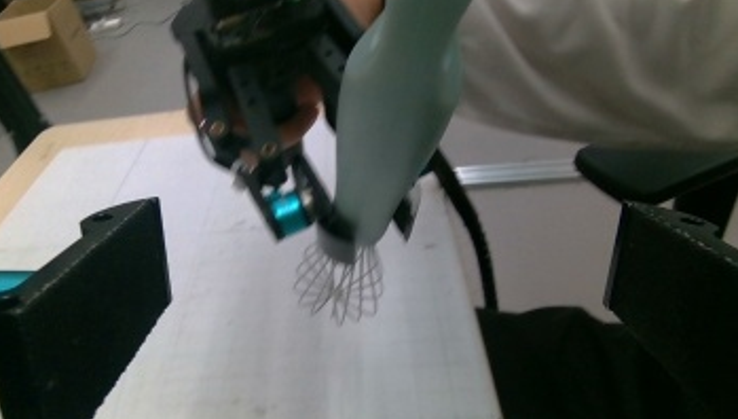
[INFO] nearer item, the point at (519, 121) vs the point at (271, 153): the point at (271, 153)
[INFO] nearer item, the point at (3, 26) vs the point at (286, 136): the point at (286, 136)
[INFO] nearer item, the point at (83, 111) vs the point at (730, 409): the point at (730, 409)
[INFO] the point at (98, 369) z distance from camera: 6.7 cm
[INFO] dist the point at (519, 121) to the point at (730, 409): 29.7 cm
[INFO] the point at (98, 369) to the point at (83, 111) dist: 233.8 cm
